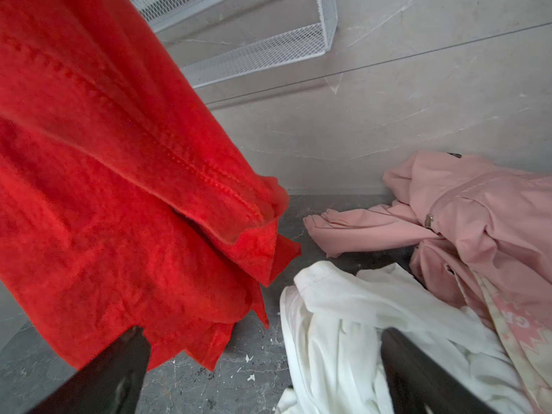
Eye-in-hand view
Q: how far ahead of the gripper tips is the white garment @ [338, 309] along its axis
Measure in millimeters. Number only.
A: 100
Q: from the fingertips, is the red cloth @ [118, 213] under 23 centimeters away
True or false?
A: true
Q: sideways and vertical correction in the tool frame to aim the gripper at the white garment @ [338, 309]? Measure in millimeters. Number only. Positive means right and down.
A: (74, 106)
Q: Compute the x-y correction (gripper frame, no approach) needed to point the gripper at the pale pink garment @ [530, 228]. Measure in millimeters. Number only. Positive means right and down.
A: (265, 41)
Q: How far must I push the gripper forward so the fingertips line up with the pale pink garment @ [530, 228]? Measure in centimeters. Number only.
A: 13.4
